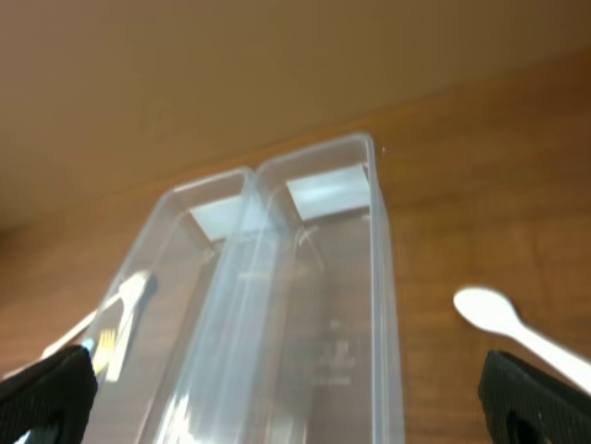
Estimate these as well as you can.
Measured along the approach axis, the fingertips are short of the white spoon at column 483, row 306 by 19.5 centimetres.
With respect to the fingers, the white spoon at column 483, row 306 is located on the right.
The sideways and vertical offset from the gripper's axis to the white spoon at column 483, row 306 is 15.9 centimetres right and 12.7 centimetres down.
